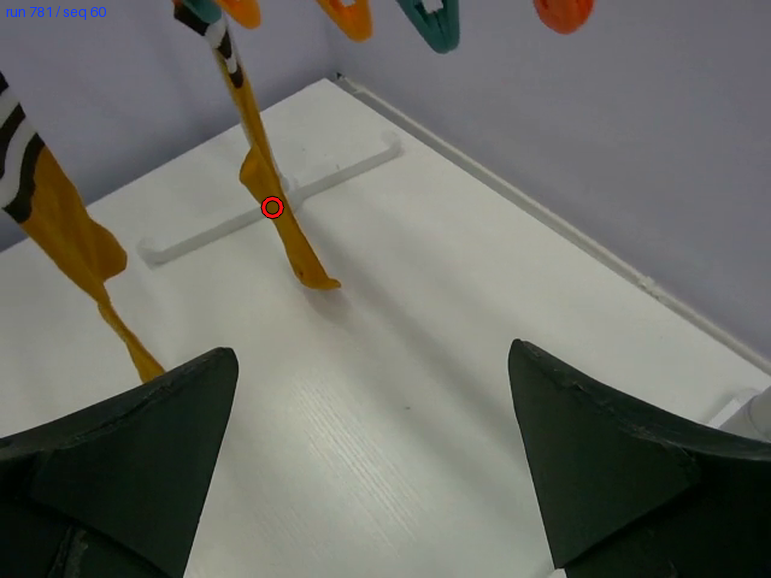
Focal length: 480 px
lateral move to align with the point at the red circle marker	0.099 m left
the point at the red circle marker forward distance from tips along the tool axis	0.261 m
